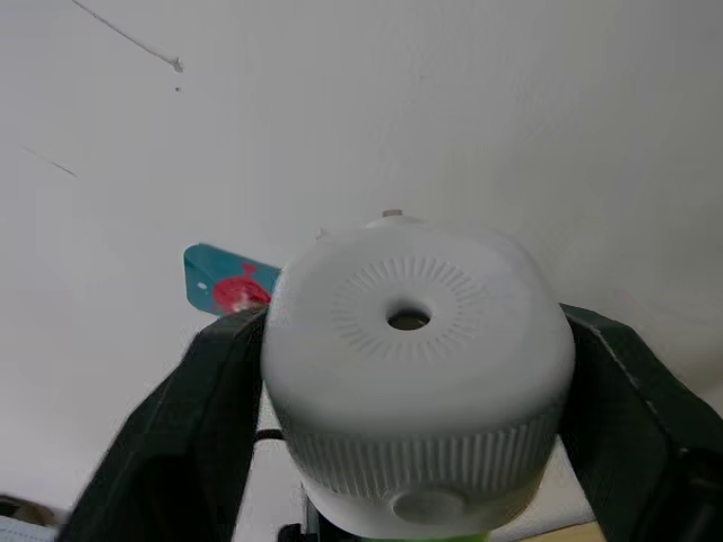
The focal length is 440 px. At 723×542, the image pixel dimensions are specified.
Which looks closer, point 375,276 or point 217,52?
point 375,276

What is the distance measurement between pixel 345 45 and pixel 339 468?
20.0 centimetres

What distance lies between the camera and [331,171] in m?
0.255

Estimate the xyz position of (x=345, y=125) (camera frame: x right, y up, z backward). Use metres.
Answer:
(-0.008, 0.077, -0.238)

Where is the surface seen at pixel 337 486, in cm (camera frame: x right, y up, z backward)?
(-0.4, -3.7, -7.6)

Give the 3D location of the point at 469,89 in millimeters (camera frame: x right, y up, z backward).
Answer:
(54, 87, -215)

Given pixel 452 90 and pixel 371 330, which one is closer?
pixel 371 330

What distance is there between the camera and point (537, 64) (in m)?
0.202

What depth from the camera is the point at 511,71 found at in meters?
0.207

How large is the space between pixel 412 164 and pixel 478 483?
0.195m

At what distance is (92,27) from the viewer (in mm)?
232

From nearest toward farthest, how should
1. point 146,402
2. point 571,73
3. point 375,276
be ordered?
1. point 146,402
2. point 375,276
3. point 571,73

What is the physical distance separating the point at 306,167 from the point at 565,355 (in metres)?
0.208

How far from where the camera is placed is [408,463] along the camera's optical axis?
69 mm

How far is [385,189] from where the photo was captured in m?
0.255

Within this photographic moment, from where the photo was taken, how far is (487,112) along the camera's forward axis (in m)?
0.219

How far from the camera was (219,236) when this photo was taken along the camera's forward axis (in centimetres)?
30.1

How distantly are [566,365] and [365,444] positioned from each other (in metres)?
0.035

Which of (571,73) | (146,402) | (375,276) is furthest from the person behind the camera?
(571,73)

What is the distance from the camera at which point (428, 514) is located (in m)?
0.076

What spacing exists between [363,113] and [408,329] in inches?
6.79

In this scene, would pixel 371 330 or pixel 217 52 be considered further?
pixel 217 52

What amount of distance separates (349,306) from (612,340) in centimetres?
4.5
